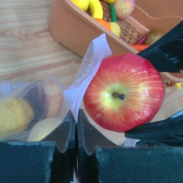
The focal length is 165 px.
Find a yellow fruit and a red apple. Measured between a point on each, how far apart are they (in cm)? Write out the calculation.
Yellow fruit: pixel (7, 116), depth ≈ 25.1 cm
Red apple: pixel (123, 92), depth ≈ 13.8 cm
Difference across the image ≈ 15.1 cm
Depth difference = 25.1 - 13.8 = 11.3 cm
Distance = √(difference across the image² + depth difference²) = √(15.1² + 11.3²) = 18.9 cm
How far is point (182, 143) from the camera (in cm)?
14.7
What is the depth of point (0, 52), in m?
0.391
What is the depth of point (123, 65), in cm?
14.1
